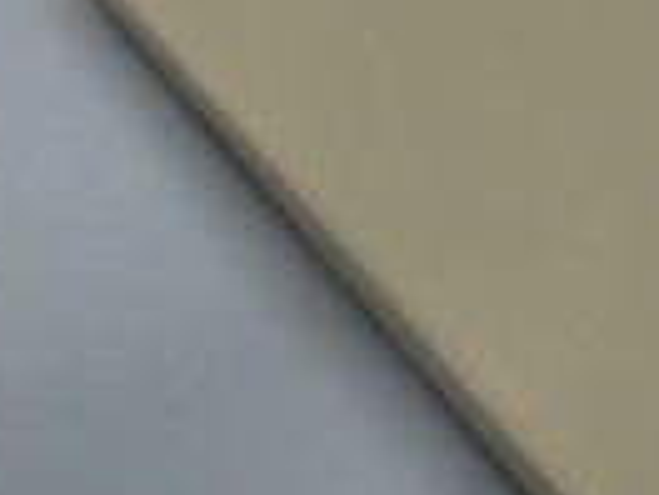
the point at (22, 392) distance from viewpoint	6.9 in
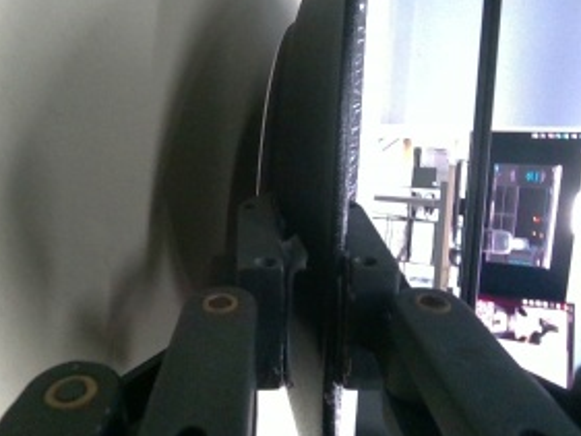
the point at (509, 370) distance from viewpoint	2.3 in
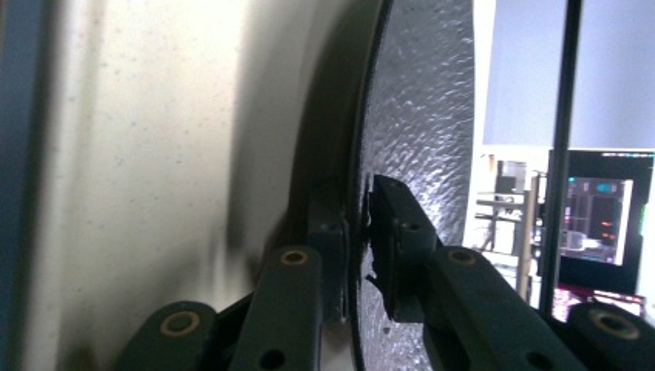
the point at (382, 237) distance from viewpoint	3.3 in
